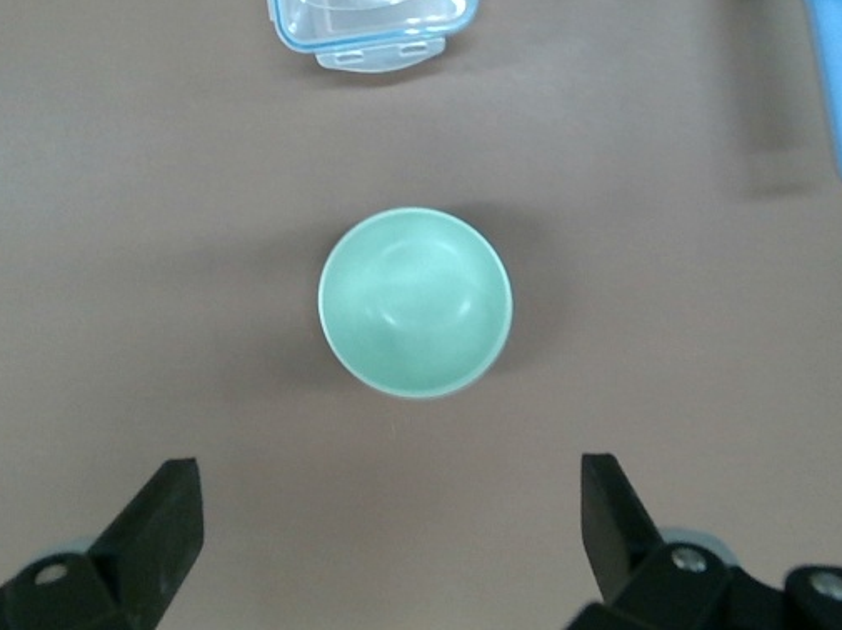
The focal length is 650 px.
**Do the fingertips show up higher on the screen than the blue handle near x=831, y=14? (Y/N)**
N

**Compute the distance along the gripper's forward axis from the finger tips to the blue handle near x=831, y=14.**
210 mm

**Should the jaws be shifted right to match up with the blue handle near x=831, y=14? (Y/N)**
Y

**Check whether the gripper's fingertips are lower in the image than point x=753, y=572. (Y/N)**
N

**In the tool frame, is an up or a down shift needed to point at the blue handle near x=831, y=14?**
up

